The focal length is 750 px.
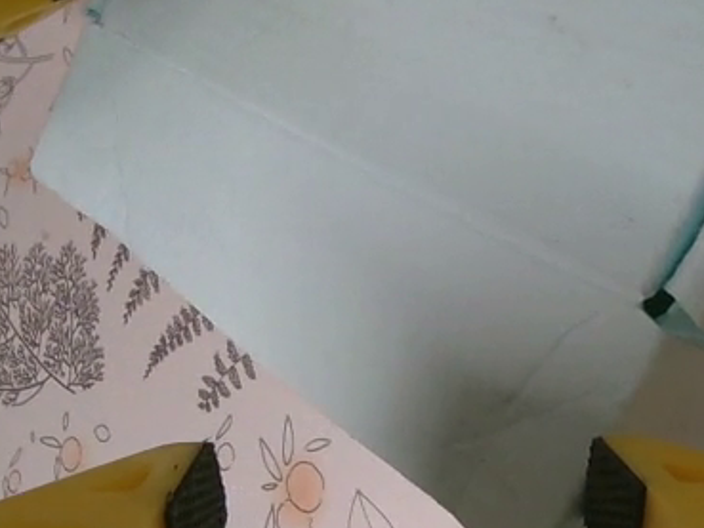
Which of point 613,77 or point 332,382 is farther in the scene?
point 332,382

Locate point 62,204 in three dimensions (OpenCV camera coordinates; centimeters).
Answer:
(-9.1, -1.9, 23.8)

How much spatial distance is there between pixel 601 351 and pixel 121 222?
0.341 feet

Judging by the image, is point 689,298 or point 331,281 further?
point 331,281

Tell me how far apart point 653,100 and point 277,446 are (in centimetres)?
11.5

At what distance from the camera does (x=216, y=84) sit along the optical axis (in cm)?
15.0

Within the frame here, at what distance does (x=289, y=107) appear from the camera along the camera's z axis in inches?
5.40

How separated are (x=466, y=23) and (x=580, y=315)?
0.165ft

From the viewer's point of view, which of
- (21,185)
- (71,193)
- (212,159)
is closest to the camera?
(212,159)

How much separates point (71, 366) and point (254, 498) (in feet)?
0.253

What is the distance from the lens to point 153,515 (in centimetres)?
7.5

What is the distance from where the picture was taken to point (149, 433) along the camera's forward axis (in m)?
0.199

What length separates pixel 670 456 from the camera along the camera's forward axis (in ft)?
0.271

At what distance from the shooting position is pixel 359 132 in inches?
4.98

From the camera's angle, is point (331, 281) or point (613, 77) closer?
point (613, 77)

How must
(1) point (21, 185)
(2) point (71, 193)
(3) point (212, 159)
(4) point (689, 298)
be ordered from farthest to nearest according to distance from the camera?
1. (1) point (21, 185)
2. (2) point (71, 193)
3. (3) point (212, 159)
4. (4) point (689, 298)

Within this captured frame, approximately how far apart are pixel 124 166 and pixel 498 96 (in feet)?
0.287

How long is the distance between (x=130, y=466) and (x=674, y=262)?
0.233ft

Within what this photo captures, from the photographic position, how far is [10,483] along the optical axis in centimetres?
22.8

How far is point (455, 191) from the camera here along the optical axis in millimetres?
115

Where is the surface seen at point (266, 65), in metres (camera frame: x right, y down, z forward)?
(-0.017, -0.039, 0.143)

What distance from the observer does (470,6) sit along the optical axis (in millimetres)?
117

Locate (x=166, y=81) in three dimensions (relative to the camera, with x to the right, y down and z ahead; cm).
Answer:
(-4.0, -3.9, 16.0)
